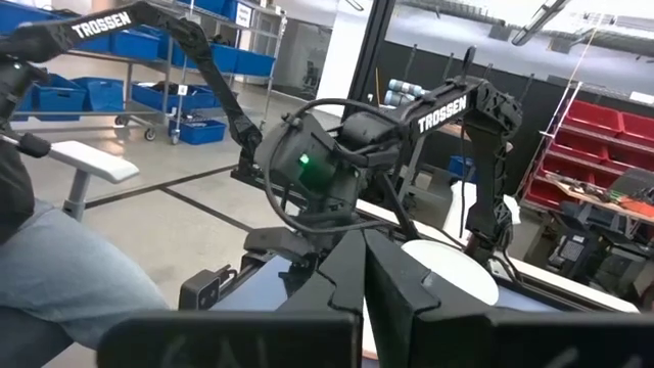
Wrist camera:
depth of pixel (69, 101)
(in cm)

Pixel (69, 101) sits about 274.3 centimeters away.

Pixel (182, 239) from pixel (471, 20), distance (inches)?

Estimated: 174.4 inches.

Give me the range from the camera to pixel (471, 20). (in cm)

It's about 436.6 centimeters away.

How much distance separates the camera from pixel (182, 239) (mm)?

Roughly 2034 millimeters.

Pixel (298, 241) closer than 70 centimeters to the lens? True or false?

true

